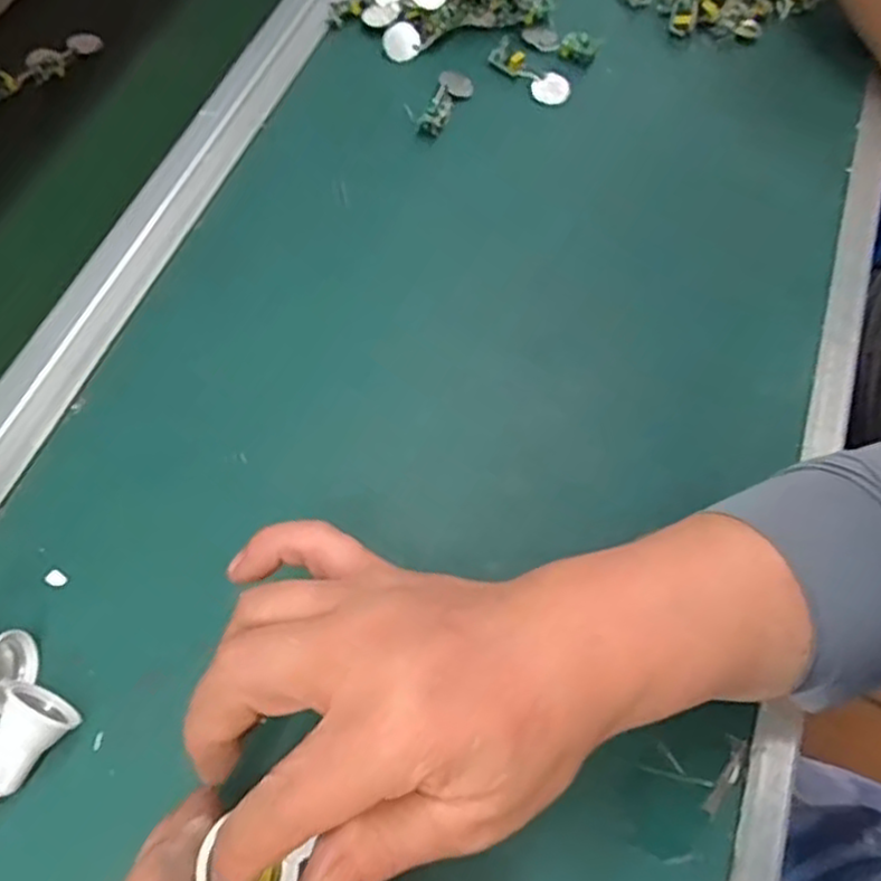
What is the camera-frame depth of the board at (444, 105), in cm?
51.6
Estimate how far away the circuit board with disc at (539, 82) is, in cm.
52.3
